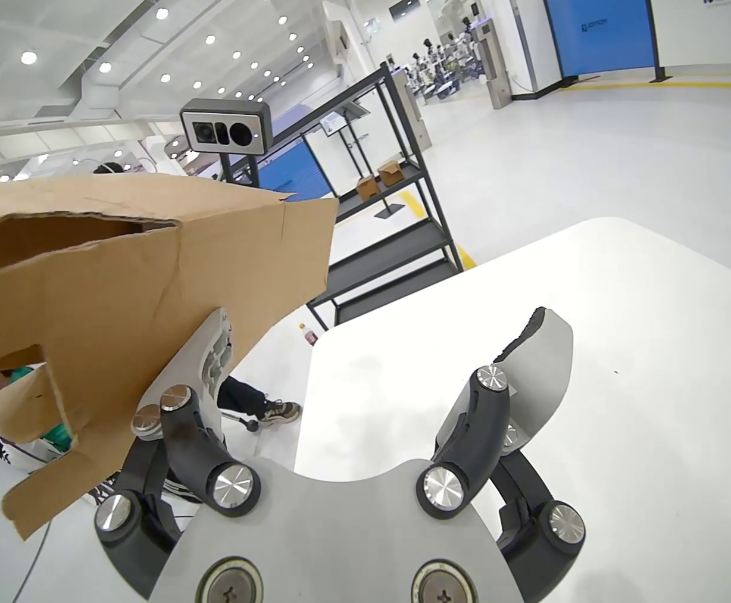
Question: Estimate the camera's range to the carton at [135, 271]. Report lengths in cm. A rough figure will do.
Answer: 8 cm.

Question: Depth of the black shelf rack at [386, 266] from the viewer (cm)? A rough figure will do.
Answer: 140 cm.

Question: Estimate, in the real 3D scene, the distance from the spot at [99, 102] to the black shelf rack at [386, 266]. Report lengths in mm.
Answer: 5414 mm.

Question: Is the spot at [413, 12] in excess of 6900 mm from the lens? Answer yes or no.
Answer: No.

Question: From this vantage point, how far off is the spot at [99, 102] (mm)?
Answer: 3739 mm.

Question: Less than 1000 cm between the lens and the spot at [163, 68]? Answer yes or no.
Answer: Yes.

